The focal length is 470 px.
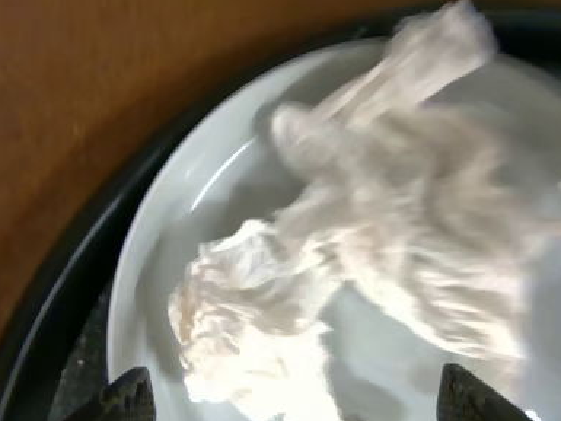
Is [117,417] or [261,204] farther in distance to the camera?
[261,204]

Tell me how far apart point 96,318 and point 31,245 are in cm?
3.5

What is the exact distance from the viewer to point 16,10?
0.561 ft

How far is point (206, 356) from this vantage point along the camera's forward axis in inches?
5.81

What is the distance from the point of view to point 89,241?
0.475 feet

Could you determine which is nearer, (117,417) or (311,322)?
(117,417)

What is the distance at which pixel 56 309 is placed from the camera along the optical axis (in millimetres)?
144

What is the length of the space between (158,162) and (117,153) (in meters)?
0.03

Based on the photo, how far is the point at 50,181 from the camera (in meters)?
0.17

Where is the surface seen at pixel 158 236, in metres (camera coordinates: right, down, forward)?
(-0.038, 0.008, 0.149)

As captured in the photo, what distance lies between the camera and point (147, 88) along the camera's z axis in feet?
0.56

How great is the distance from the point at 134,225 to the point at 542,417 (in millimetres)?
160

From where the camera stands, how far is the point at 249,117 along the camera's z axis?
156mm

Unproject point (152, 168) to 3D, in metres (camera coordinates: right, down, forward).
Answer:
(-0.039, -0.013, 0.147)

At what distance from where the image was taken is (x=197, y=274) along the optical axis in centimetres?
15.1

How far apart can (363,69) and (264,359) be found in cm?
10.2

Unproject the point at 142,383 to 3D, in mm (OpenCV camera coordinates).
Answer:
(-26, 32, 88)

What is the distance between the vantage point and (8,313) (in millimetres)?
162

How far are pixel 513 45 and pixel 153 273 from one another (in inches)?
5.86

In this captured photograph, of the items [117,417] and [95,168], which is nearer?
[117,417]

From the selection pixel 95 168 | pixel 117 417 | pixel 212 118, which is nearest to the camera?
pixel 117 417

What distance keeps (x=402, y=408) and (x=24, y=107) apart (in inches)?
6.71

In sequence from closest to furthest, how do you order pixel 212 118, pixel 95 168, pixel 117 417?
pixel 117 417, pixel 212 118, pixel 95 168
